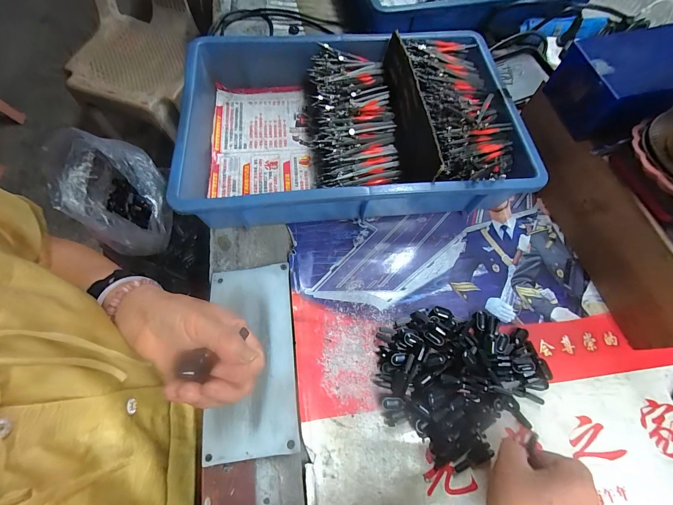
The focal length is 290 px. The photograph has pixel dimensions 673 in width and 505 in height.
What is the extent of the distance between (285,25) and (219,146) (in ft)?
1.094

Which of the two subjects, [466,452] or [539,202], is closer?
[466,452]

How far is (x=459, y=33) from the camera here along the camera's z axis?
445mm

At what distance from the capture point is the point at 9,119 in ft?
4.258

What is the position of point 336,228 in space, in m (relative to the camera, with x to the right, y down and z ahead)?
(0.000, -0.032, 0.396)

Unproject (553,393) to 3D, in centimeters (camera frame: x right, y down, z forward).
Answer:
(23.9, 15.6, 32.2)

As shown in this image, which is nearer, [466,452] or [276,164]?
[466,452]

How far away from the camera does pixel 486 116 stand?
382 mm

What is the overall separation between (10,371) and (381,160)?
1.287ft

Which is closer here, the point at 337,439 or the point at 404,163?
the point at 337,439

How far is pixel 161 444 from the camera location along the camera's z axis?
270mm

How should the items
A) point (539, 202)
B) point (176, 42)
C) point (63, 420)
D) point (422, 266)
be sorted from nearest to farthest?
point (63, 420) < point (422, 266) < point (539, 202) < point (176, 42)

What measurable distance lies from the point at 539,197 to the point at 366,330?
322 millimetres

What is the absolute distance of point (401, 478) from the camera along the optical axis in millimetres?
288

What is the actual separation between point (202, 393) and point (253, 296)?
13.5cm

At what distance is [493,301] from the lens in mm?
364

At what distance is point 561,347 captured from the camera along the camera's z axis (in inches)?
13.60

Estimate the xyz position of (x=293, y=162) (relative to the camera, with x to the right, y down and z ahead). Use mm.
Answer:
(-65, -133, 433)

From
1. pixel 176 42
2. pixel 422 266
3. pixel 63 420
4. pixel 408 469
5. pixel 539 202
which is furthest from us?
pixel 176 42

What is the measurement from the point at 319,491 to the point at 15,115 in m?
1.912

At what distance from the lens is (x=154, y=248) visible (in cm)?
40.0

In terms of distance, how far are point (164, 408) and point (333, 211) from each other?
0.898ft

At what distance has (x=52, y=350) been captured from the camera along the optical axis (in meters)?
0.204
